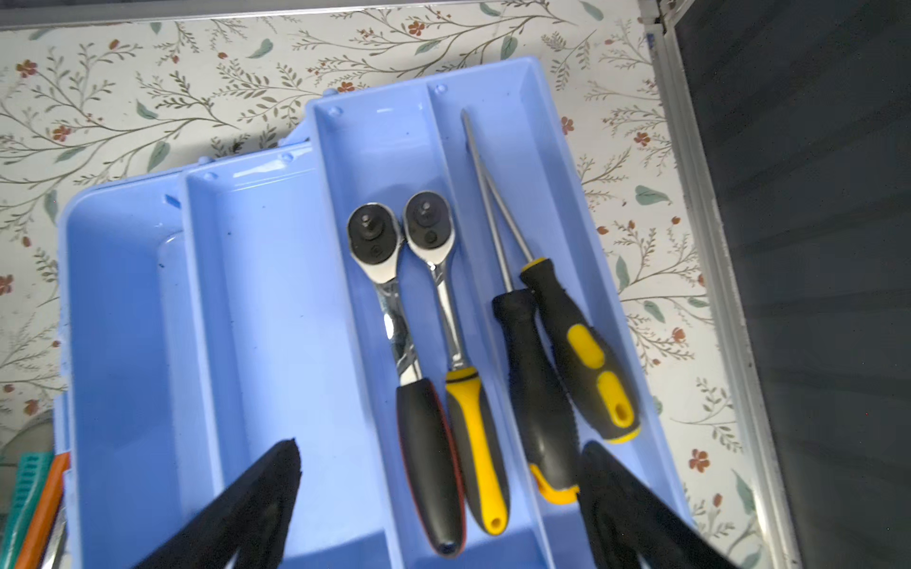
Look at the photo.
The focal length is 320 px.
Q1. Need depth of the screwdriver seen at (545, 419) from the camera. (in cm) Reply in plain English.
A1. Somewhere near 13.6 cm.

Q2. The screwdriver seen at (545, 419) sideways from the fingers: how far in cm? Reply in plain English.
A2. Close to 4.7 cm to the right.

